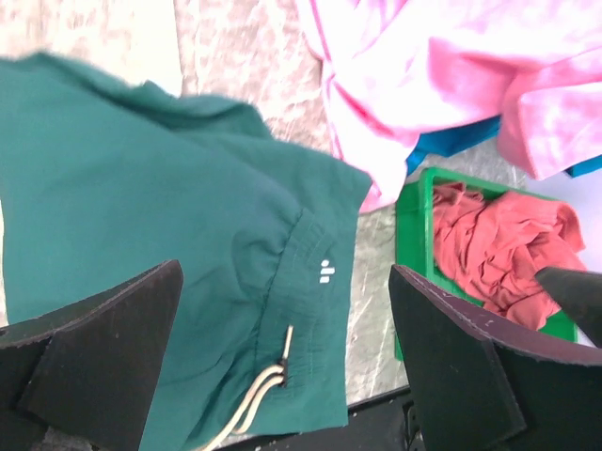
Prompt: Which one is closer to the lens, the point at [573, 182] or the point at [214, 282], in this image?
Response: The point at [214, 282].

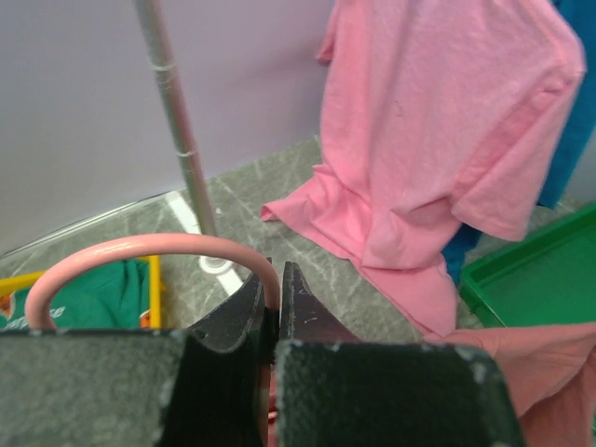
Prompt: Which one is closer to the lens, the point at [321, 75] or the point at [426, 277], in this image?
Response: The point at [426, 277].

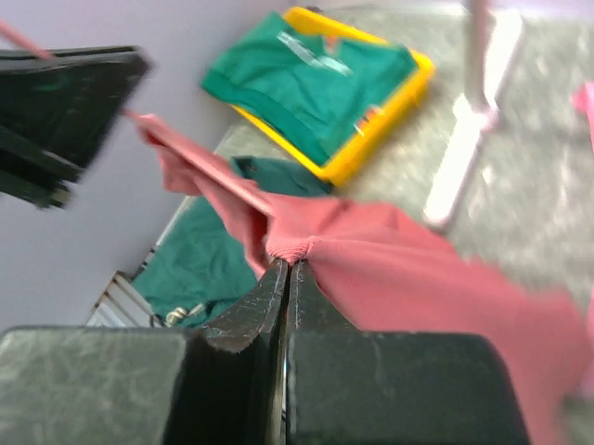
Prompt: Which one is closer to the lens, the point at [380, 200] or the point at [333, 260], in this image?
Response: The point at [333, 260].

